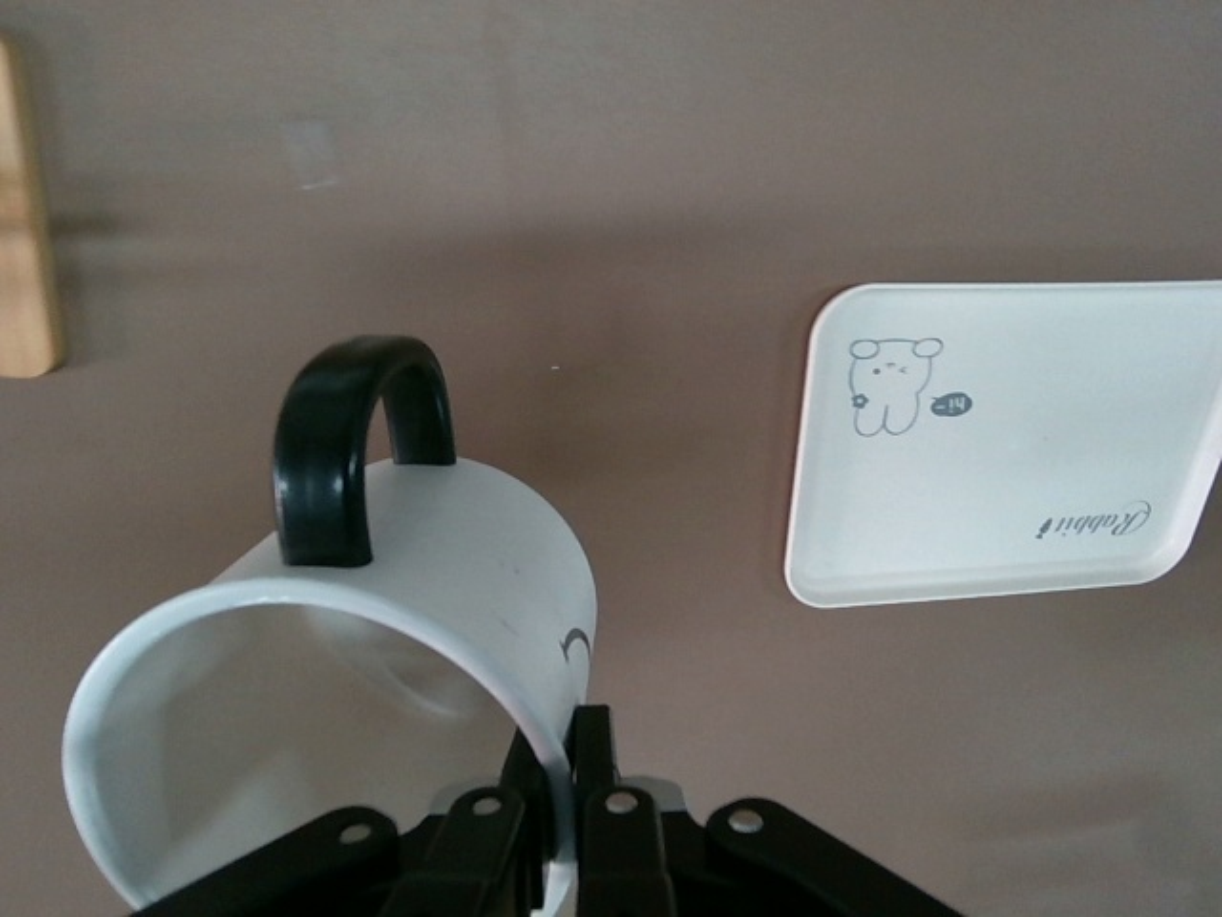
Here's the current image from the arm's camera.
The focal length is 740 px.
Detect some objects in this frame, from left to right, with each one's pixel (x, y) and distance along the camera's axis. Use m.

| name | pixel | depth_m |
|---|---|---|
| wooden board | [31, 339] | 0.370 |
| white rectangular tray | [957, 440] | 0.475 |

